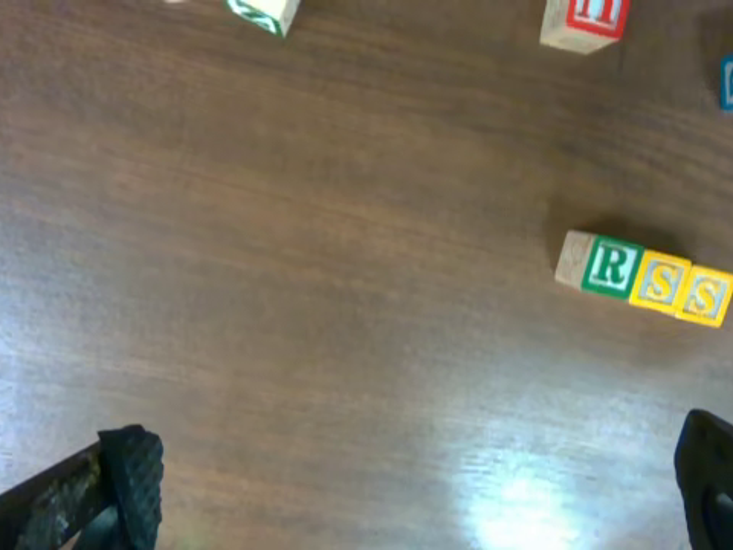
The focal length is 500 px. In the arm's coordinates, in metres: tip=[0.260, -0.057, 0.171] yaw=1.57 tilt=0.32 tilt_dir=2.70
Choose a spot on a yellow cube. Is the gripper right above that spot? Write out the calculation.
Yellow cube: pixel (658, 291)
Where the gripper would land: (354, 281)
Offset right in the image ≈ 0.162 m
Offset up in the image ≈ -0.003 m
Image right, in the arm's axes = (cos(yaw), sin(yaw)) = (cos(1.57), sin(1.57)) = (0.001, 1.000)
Image up, in the arm's axes = (-sin(yaw), cos(yaw)) = (-1.000, 0.001)
Move = offset right × image right + offset up × image up = 0.162 × (0.001, 1.000) + (-0.003) × (-1.000, 0.001) = (0.003, 0.162) m
Target = tip + move = (0.260, -0.057) + (0.003, 0.162) = (0.263, 0.105) m
Distance to move = √(0.003² + 0.162²) = 0.162 m
Lined up (within 0.02 m)? 0.162 ≥ 0.02, so no
